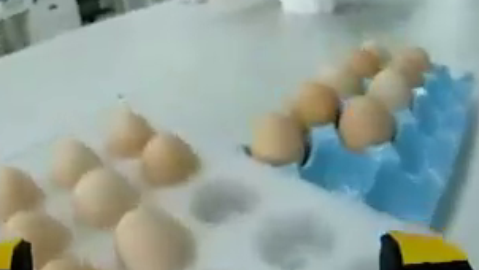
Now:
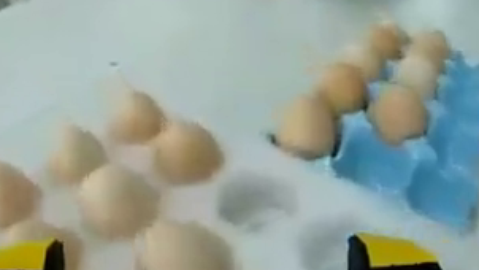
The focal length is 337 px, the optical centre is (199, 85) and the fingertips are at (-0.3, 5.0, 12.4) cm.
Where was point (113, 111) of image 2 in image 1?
[110, 129]
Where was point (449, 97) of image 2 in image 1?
[423, 107]
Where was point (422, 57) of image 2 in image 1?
[395, 72]
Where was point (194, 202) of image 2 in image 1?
[170, 201]
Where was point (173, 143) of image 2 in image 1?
[155, 152]
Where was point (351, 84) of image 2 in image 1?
[324, 101]
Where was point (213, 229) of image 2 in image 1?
[181, 220]
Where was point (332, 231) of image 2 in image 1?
[294, 228]
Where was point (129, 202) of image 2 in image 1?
[114, 199]
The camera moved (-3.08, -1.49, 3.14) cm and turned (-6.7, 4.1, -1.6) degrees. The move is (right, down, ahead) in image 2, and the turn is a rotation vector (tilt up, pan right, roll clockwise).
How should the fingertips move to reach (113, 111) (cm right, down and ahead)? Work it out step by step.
Same point in image 1: (110, 129)
Lens distortion: small
Without the rotation = (110, 129) rotated by (6.7, -4.1, 1.6) degrees = (84, 87)
Parallax in x = 84 - 113 = -29 px
Pixels from centre = 84 - 199 = -115 px
Depth = (focal length * move right - pixels from centre * move ahead) / parallax = (337 * (-3.08) - (-115) * 3.14) / (-29) = (-1037.96 - (-361.1)) / (-29) = -676.86 / (-29) = 23.3 cm
Right of the camera: about -6.1 cm
Down from the camera: about 1.9 cm
From the fingertips = (right, down, depth) - fingertips = (-6.1, 1.9, 23.3) - (-0.3, 5.0, 12.4) = (-5.8, -3.1, 10.9) cm
Between the fingers? no
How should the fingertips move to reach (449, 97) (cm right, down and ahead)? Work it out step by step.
Same point in image 1: (423, 107)
Lens distortion: too large to triangulate
Estimated depth: about 21.7 cm
Right of the camera: about 20.2 cm
Down from the camera: about 1.0 cm
From the fingertips = (right, down, depth) - fingertips = (20.2, 1.0, 21.7) - (-0.3, 5.0, 12.4) = (20.5, -4.0, 9.3) cm
Between the fingers? no
